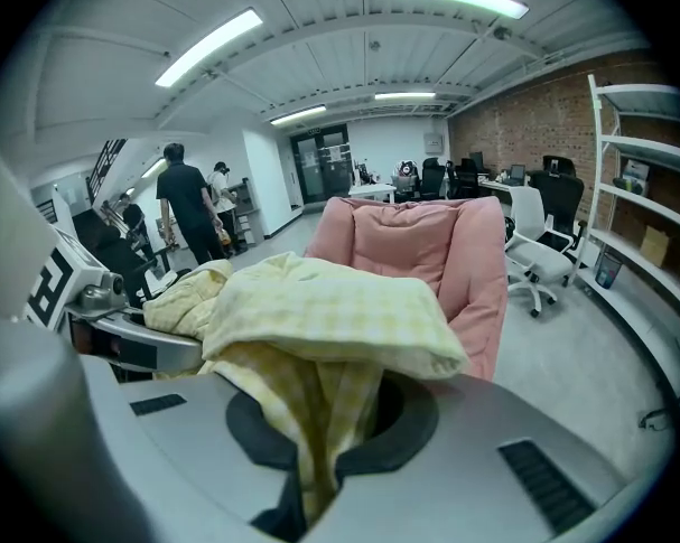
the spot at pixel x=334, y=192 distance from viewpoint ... 518 cm
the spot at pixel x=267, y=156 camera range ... 332 cm
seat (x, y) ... x=413, y=237
